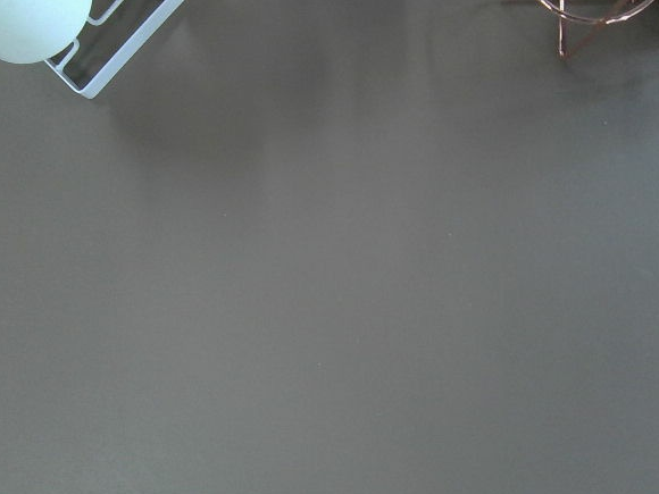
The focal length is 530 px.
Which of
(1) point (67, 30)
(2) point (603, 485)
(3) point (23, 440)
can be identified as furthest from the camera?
(3) point (23, 440)

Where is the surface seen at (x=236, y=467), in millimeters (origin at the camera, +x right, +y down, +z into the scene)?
(-64, 153, 364)

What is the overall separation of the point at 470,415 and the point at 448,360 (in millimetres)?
39

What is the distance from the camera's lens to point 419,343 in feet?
1.167

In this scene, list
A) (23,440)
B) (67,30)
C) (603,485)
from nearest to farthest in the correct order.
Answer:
(67,30) < (603,485) < (23,440)

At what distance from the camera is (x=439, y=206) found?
1.171 ft

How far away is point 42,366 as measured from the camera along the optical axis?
0.378 metres

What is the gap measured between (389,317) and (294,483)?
0.431ft

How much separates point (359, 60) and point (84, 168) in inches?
8.18

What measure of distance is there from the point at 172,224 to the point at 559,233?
264 mm

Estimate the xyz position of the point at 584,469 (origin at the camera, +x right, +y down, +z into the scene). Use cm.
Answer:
(16.9, 14.8, 34.5)

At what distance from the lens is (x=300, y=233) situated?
0.364m

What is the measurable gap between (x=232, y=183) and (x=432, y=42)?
0.547 feet

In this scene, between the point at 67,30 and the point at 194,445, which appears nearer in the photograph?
the point at 67,30

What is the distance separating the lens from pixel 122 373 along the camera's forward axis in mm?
373

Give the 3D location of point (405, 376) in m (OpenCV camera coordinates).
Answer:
(0.051, 0.088, 0.356)

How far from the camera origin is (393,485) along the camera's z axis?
0.355 meters

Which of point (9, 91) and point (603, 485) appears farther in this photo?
point (9, 91)

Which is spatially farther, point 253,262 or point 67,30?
point 253,262

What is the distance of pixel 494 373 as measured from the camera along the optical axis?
0.351 m

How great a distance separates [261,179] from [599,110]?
0.231 metres

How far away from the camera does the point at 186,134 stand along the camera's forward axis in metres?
0.373

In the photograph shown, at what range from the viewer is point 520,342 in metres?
0.350
